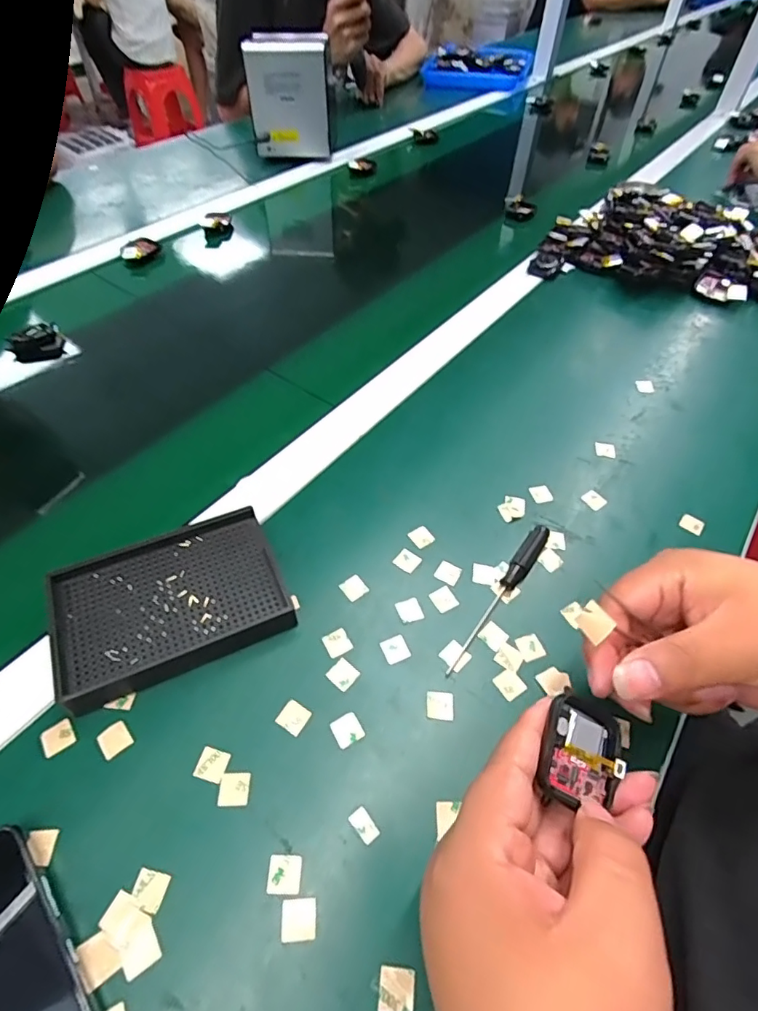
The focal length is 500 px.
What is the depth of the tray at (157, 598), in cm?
32.4
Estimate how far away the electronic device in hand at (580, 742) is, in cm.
21.9
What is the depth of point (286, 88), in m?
0.777
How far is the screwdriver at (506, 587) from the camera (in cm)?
33.8
